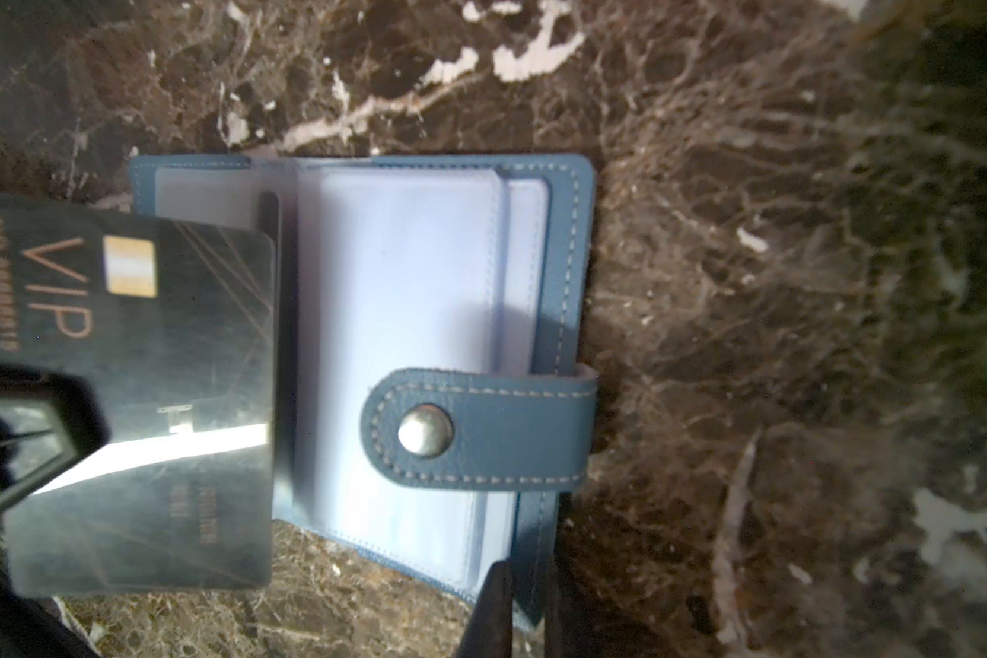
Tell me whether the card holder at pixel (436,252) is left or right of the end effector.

left

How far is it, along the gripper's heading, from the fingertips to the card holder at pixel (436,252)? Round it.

3 cm

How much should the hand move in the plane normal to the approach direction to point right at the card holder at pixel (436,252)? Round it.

left by 2 cm / up by 7 cm

